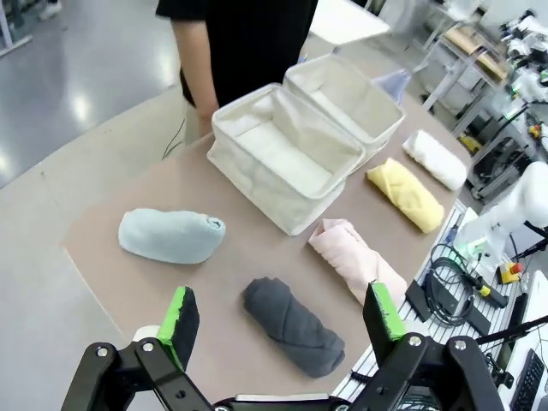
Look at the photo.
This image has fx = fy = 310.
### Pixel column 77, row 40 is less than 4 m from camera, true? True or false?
True

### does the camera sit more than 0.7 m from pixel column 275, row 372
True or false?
False

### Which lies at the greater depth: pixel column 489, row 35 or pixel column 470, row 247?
Pixel column 489, row 35

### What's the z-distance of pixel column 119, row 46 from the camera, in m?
2.14 m

